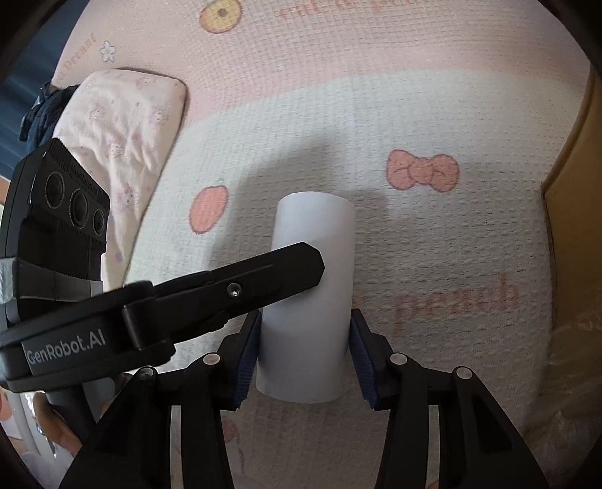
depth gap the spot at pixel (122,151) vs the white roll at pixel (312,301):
17.3 centimeters
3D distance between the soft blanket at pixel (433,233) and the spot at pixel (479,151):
7.8 centimeters
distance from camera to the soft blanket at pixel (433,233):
12.7 centimeters
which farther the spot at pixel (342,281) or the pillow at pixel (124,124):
the pillow at pixel (124,124)
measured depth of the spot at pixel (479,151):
11.7 centimeters
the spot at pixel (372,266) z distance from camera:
14.2 centimeters
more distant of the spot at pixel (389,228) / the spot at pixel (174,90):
the spot at pixel (174,90)
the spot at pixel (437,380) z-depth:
6.6 centimeters
